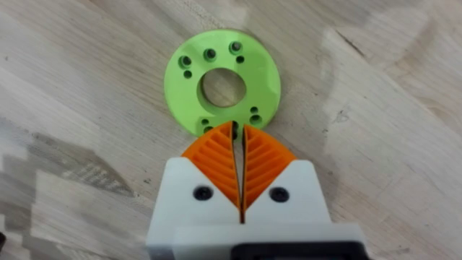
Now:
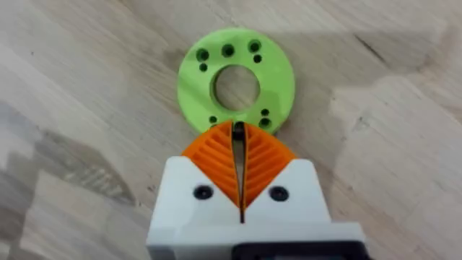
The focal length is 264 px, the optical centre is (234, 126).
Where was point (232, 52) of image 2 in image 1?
[215, 56]
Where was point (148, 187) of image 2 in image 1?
[144, 180]
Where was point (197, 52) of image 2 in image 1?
[180, 59]
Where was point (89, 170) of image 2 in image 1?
[85, 167]
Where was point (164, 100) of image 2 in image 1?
[151, 100]
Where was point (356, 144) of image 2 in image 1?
[336, 134]
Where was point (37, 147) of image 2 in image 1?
[31, 150]
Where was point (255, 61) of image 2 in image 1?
[238, 61]
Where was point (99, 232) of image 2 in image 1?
[102, 220]
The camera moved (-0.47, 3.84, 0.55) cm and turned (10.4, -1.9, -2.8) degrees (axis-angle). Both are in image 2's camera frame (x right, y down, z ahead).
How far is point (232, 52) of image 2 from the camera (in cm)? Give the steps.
Same point in image 1: (215, 56)
Lens distortion: small
Without the rotation = (215, 56) rotated by (-10.4, 1.9, 2.8) degrees = (226, 105)
Disparity in y = 105 - 52 = 53 px
Pixels from centre = 105 - 126 = -21 px
Depth = (focal length × move down - pixels from centre × move ahead) / disparity = (264 × 3.84 - (-21) × 0.55) / 53 = (1013.76 - (-11.55)) / 53 = 1025.31 / 53 = 19.3 cm
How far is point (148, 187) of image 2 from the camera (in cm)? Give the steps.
Same point in image 1: (144, 180)
Lens distortion: small
Without the rotation = (144, 180) rotated by (-10.4, 1.9, 2.8) degrees = (145, 227)
Disparity in y = 227 - 187 = 40 px
Pixels from centre = 227 - 126 = 101 px
Depth = (focal length × move down - pixels from centre × move ahead) / disparity = (264 × 3.84 - 101 × 0.55) / 40 = (1013.76 - 55.55) / 40 = 958.21 / 40 = 24.0 cm
